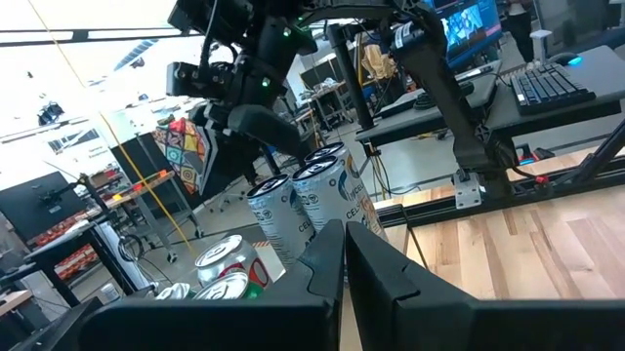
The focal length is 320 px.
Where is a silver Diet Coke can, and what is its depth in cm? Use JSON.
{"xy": [230, 254], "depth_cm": 31.6}
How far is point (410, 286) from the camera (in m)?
0.062
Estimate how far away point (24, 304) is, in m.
2.079
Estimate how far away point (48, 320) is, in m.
2.154
